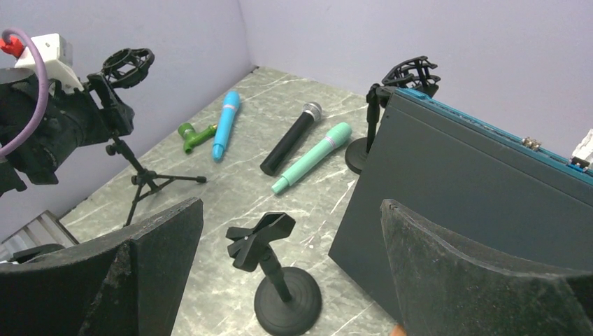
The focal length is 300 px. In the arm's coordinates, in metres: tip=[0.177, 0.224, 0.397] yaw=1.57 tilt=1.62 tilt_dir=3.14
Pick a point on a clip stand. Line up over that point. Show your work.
Clip stand: at (287, 302)
Spot straight below the gripper: below the picture
Gap right in the picture ≈ -0.073 m
Gap up in the picture ≈ 0.080 m
Picture right, in the arm's axes = (cos(yaw), sin(yaw)) = (cos(1.57), sin(1.57)) = (0.001, 1.000)
Picture up, in the arm's axes = (-sin(yaw), cos(yaw)) = (-1.000, 0.001)
Move = gap right × picture right + gap up × picture up = -0.073 × (0.001, 1.000) + 0.080 × (-1.000, 0.001) = (-0.080, -0.073) m
Target = tip + move = (0.177, 0.224) + (-0.080, -0.073) = (0.097, 0.151) m
Length of the move = √((-0.080)² + (-0.073)²) = 0.108 m
Lined up before the move (within 0.02 m)? 0.108 ≥ 0.02, so no
